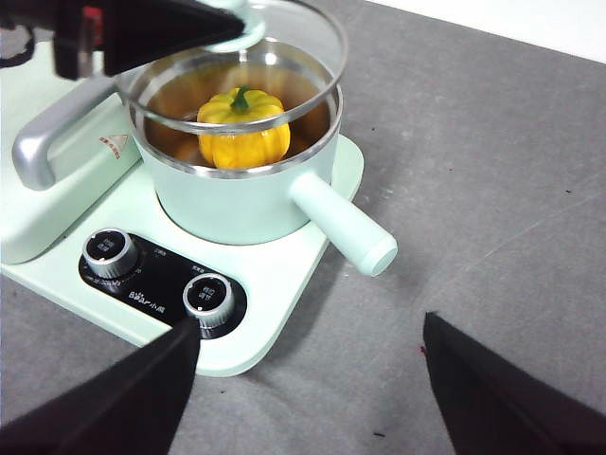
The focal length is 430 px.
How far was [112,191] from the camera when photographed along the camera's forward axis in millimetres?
364

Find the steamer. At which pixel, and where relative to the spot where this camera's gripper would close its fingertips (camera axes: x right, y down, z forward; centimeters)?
(237, 204), offset (-5.2, -4.5, 17.6)

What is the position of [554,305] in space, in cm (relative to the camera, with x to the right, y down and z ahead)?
(21.9, 7.2, 38.6)

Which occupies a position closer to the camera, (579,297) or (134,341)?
(134,341)

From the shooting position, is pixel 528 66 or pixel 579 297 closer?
pixel 579 297

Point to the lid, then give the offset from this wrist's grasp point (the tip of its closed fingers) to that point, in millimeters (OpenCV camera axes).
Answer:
(284, 47), offset (-22, -173, 221)

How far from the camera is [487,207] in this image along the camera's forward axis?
0.452 meters

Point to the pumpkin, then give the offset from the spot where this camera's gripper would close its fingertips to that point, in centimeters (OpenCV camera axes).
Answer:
(243, 150), offset (-5.6, -9.2, 22.9)

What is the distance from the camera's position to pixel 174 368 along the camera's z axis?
0.103 metres

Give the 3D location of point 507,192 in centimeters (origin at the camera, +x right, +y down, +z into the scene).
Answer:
(21.3, -3.6, 46.4)

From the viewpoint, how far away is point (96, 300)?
0.306m

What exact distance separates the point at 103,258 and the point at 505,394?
289mm

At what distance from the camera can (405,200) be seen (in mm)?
452

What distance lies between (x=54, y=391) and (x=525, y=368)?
0.368 m

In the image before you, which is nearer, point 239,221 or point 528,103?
point 239,221

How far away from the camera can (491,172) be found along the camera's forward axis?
1.578ft

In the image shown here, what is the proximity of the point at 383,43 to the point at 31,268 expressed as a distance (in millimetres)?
533

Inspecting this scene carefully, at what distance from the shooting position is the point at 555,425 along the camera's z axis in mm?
69

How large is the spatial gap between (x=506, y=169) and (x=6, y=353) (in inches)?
20.13

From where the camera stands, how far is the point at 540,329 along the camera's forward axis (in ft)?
1.218
